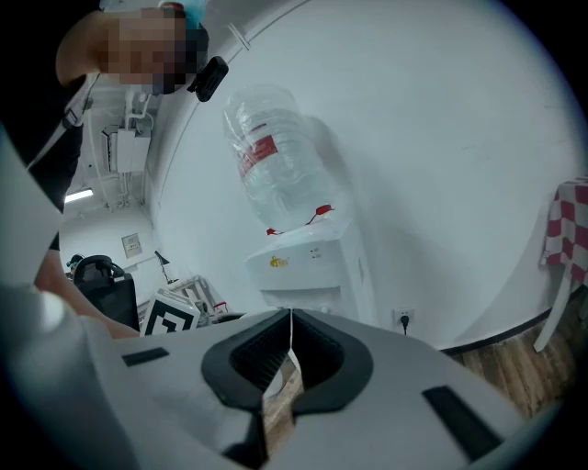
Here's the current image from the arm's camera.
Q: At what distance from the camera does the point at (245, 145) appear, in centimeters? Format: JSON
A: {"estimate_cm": 31.7}
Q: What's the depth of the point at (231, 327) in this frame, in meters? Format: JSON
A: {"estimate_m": 0.071}
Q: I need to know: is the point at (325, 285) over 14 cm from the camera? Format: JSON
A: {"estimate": true}
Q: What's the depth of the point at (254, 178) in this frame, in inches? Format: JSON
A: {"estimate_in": 13.3}
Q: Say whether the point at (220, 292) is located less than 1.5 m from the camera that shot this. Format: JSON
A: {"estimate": true}
